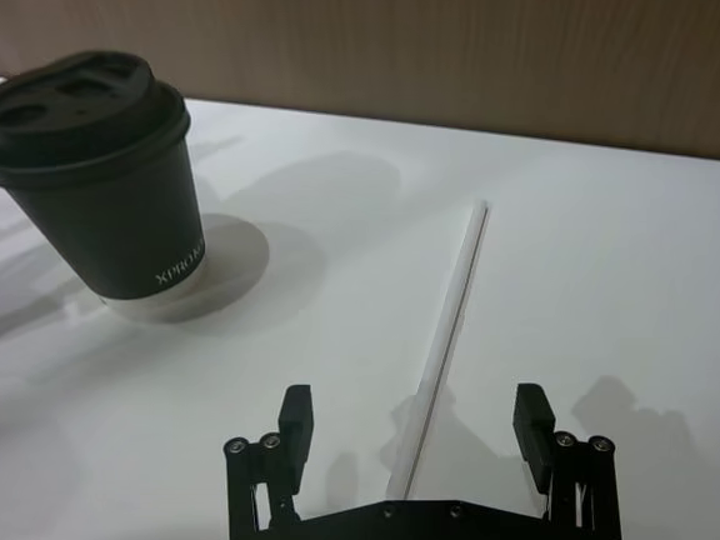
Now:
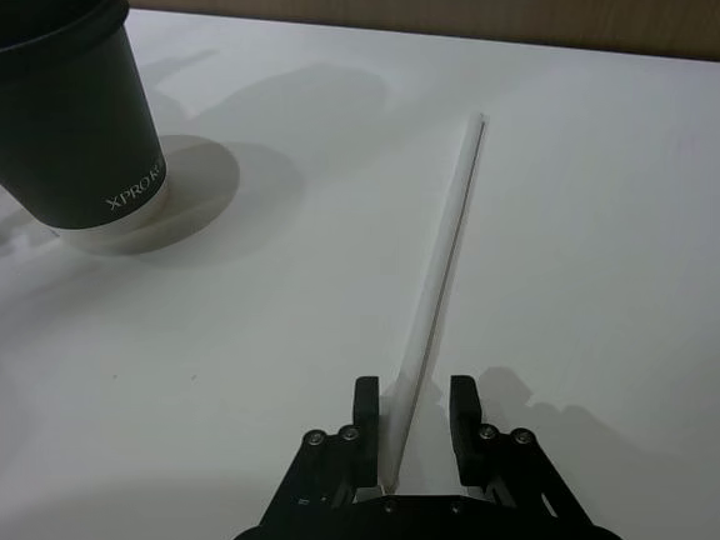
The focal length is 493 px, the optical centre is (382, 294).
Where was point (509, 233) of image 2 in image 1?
[511, 310]
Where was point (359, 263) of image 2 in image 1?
[376, 335]
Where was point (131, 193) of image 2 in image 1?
[177, 269]
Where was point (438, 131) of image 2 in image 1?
[446, 216]
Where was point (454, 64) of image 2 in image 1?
[461, 154]
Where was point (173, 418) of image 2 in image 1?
[207, 475]
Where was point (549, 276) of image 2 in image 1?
[547, 352]
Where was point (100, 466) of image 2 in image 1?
[141, 519]
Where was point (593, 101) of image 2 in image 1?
[585, 191]
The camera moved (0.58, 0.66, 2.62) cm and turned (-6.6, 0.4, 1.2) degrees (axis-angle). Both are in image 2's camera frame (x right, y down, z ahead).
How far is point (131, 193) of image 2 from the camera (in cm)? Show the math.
In image 1: (177, 269)
Lens distortion: small
Corrected for the turn = (177, 269) rotated by (6.6, -0.4, -1.2) degrees = (169, 216)
Disparity in x = 169 - 131 = 38 px
Pixels from centre = 169 - 382 = -213 px
Depth = (focal length × move right - pixels from centre × move ahead) / disparity = (493 × 0.58 - (-213) × 2.62) / 38 = (285.94 - (-558.06)) / 38 = 844 / 38 = 22.2 cm
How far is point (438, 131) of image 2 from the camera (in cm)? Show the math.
In image 1: (446, 216)
Lens distortion: small
Corrected for the turn = (446, 216) rotated by (6.6, -0.4, -1.2) degrees = (442, 155)
Disparity in y = 155 - 131 = 24 px
Pixels from centre = 155 - 294 = -139 px
Depth = (focal length × move down - pixels from centre × move ahead) / disparity = (493 × 0.66 - (-139) × 2.62) / 24 = (325.38 - (-364.18)) / 24 = 689.56 / 24 = 28.7 cm
